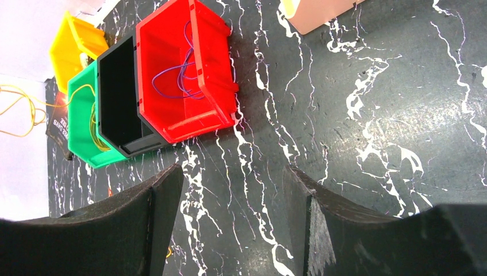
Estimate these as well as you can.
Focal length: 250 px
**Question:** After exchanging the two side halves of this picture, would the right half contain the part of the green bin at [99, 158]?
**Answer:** Yes

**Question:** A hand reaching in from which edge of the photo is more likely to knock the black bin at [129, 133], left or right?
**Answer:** Left

